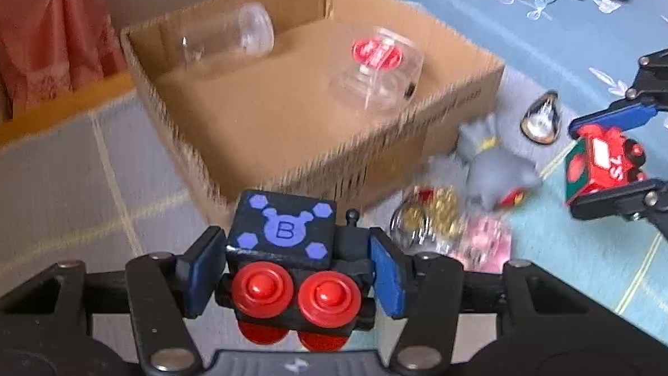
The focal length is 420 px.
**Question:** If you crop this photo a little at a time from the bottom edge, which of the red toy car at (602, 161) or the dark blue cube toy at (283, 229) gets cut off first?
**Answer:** the dark blue cube toy

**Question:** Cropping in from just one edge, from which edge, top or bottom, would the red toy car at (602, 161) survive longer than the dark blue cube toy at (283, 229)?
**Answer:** bottom

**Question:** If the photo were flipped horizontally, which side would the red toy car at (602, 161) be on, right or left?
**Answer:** left

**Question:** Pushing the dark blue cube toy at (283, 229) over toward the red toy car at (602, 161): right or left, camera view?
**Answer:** right

